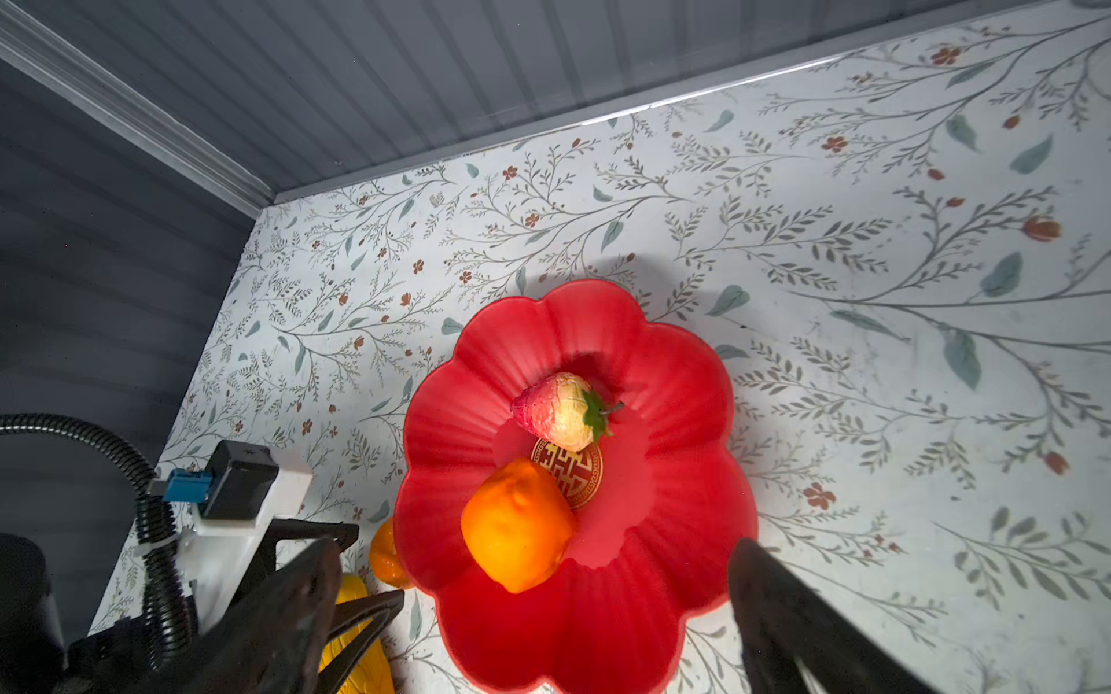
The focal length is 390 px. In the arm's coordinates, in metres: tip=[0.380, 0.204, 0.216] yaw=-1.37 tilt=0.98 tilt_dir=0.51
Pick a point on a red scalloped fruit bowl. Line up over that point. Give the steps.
Red scalloped fruit bowl: at (588, 632)
Where the gripper would land: (653, 545)
Offset right in the image ≈ -0.043 m
Offset up in the image ≈ -0.045 m
Image right, in the arm's axes = (cos(yaw), sin(yaw)) = (cos(-1.37), sin(-1.37)) = (0.199, -0.980)
Image up, in the arm's axes = (-sin(yaw), cos(yaw)) = (0.980, 0.199)
Move = offset right * image right + offset up * image up = -0.043 * (0.199, -0.980) + (-0.045) * (0.980, 0.199) = (-0.053, 0.033) m
Target = tip + move = (0.380, 0.204) + (-0.053, 0.033) = (0.327, 0.237) m
Distance to move = sqrt((-0.053)^2 + 0.033^2) = 0.062 m
Lined up to begin with (within 0.02 m)? 0.062 >= 0.02, so no
